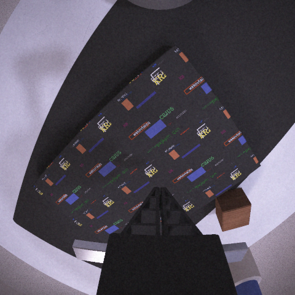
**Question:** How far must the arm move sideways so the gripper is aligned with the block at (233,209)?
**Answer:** Right 92 millimetres.

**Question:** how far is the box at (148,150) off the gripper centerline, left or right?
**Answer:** Left 9 millimetres.

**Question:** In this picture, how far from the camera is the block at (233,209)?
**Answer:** 219 millimetres.

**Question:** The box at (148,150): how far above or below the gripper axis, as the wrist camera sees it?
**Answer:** Up 8 millimetres.

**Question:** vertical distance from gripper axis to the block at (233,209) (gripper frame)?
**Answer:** Down 67 millimetres.

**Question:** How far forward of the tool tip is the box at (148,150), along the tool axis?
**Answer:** 64 millimetres.

